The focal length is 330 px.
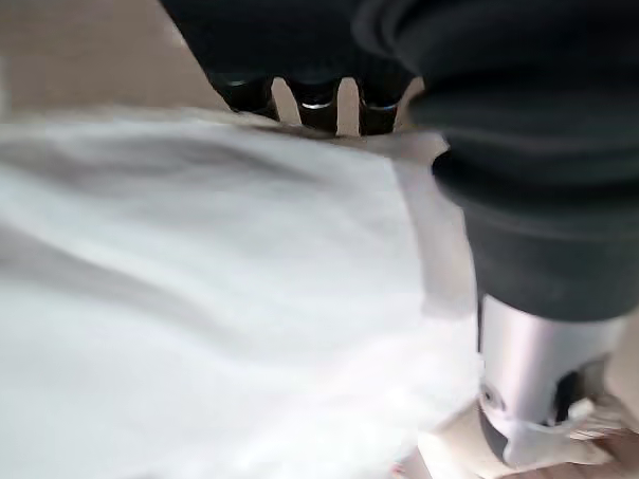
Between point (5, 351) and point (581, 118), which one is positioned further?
point (5, 351)

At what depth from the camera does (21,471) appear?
125 millimetres

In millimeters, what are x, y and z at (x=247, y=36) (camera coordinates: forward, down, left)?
(76, -44, 16)

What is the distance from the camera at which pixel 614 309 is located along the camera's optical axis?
2.49 inches

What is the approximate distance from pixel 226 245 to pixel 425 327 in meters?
0.085

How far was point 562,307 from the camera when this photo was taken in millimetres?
66

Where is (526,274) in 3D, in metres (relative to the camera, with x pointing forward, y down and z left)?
(0.065, 0.007, -0.041)

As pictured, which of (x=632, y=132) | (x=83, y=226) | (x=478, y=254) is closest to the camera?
(x=632, y=132)

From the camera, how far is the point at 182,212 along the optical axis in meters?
0.114

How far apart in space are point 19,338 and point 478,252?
0.505 feet

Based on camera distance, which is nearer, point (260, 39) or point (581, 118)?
point (581, 118)

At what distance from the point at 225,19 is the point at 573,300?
9.0 cm

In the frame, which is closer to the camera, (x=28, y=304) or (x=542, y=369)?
(x=542, y=369)

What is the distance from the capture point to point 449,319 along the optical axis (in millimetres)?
134

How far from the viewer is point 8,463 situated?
0.123m

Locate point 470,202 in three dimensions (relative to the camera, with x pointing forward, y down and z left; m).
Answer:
(0.063, -0.007, -0.028)

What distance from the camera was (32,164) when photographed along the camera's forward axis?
11.5cm

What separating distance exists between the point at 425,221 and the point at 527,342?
5.7 centimetres

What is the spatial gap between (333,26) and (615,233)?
0.062 m

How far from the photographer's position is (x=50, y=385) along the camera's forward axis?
123mm

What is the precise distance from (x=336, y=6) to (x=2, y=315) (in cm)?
14.5

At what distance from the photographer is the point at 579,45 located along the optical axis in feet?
0.135

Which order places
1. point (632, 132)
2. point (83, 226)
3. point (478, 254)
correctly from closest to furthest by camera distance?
point (632, 132) < point (478, 254) < point (83, 226)
